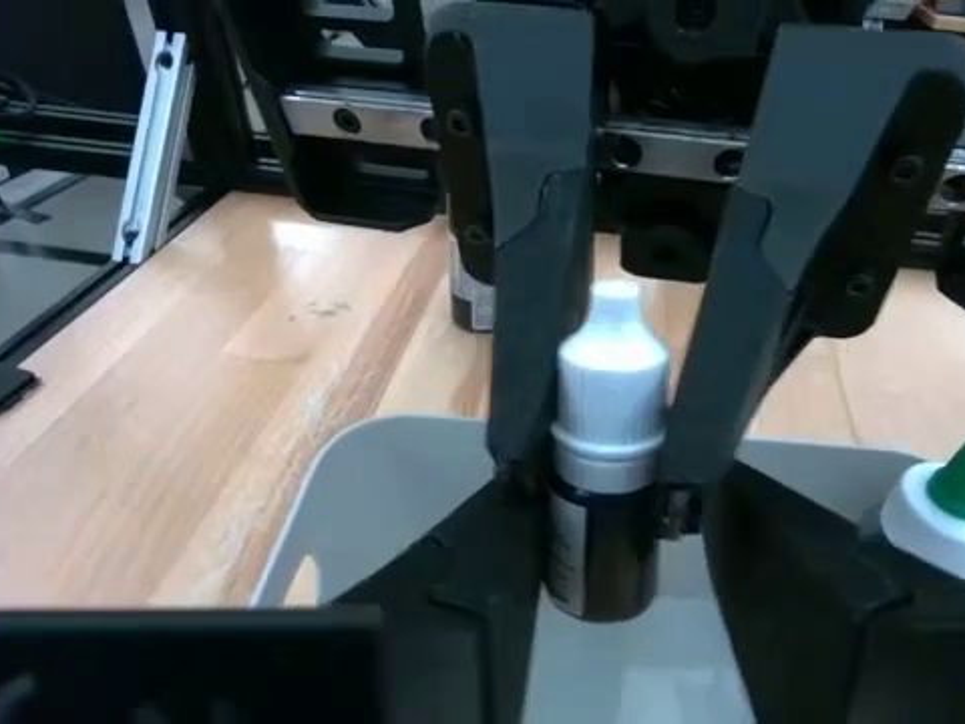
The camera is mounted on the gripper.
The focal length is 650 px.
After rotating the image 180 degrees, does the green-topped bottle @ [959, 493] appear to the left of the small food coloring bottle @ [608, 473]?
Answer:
yes
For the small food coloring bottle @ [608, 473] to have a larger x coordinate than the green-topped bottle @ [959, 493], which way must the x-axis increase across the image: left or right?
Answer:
left
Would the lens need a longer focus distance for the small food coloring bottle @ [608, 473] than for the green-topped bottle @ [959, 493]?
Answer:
no
